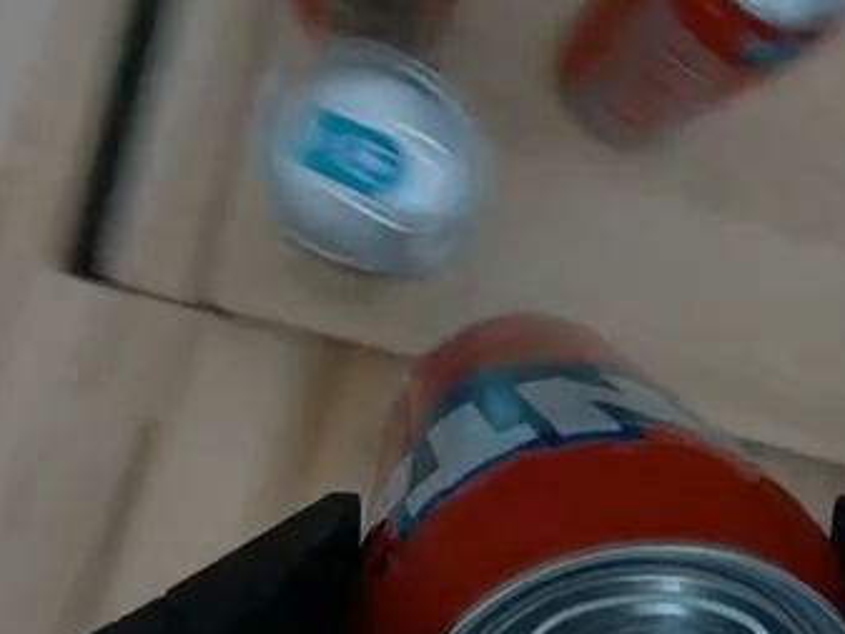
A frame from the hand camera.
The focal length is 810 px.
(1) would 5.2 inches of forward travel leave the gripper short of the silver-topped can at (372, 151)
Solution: No.
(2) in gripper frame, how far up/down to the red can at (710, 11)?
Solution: The up/down move of the end effector in its own frame that lines it up with the red can at (710, 11) is 8.1 centimeters up.
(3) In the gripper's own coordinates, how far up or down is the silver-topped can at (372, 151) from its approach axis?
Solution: The TCP, moving up or down in the gripper's own frame to center on the silver-topped can at (372, 151), needs to go 4.5 centimeters up.
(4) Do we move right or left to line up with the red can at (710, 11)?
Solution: Aligning the TCP with the red can at (710, 11) requires a shift to the right.
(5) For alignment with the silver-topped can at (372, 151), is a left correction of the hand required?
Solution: Yes.
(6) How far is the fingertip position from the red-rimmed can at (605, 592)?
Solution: Distance from the claw tips to the red-rimmed can at (605, 592) is estimated at 3.2 centimeters.
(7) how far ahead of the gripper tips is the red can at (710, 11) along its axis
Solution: The red can at (710, 11) lies ahead of the gripper tips, along the gripper axis, by 15.9 centimeters.
